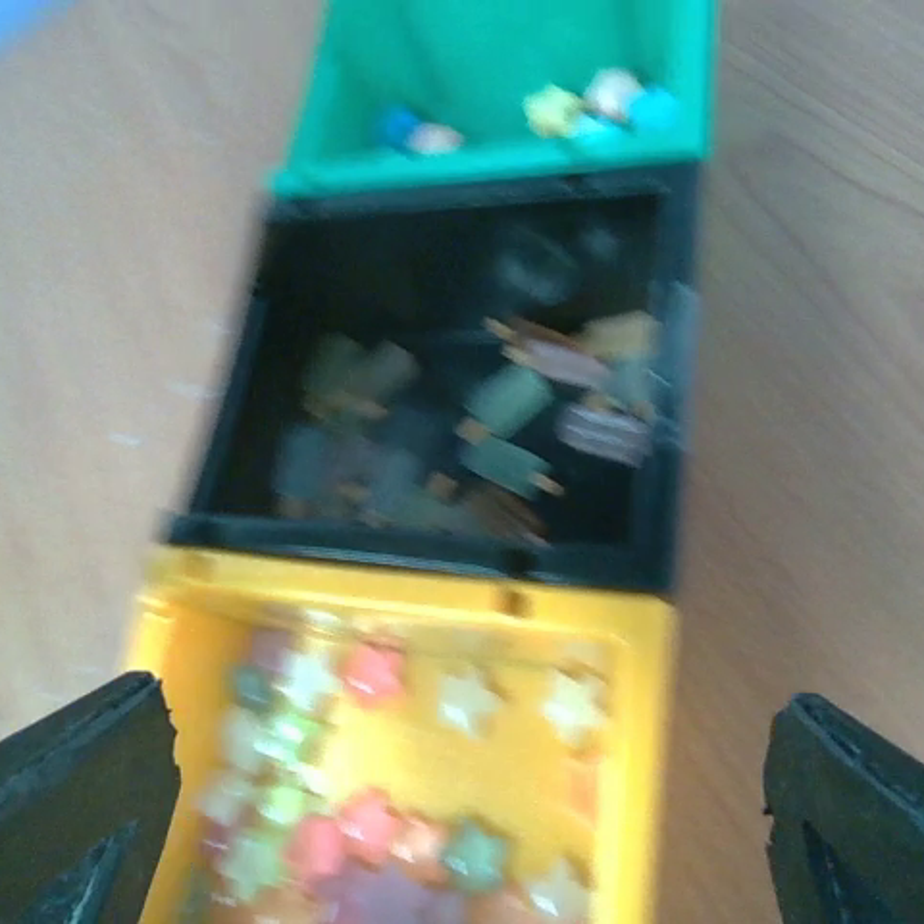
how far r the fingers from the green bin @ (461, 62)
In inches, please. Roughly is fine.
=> 12 inches
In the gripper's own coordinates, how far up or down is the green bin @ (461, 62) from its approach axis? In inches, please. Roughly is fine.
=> 3 inches up
